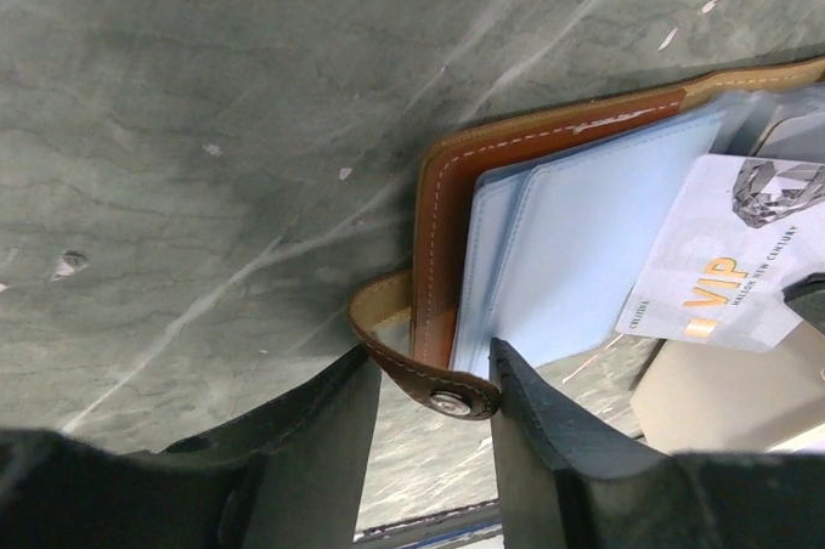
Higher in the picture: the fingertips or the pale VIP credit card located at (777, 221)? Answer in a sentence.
In the picture, the pale VIP credit card located at (777, 221) appears higher than the fingertips.
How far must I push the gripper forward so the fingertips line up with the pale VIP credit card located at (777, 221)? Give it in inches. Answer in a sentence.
Depth-wise, along the approach, the pale VIP credit card located at (777, 221) lies in front of the fingers by 0.7 in.
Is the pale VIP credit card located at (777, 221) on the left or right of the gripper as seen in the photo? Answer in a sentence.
To reach the pale VIP credit card located at (777, 221), the hand has to go right.
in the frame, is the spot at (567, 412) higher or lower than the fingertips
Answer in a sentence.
The spot at (567, 412) is lower in the frame.
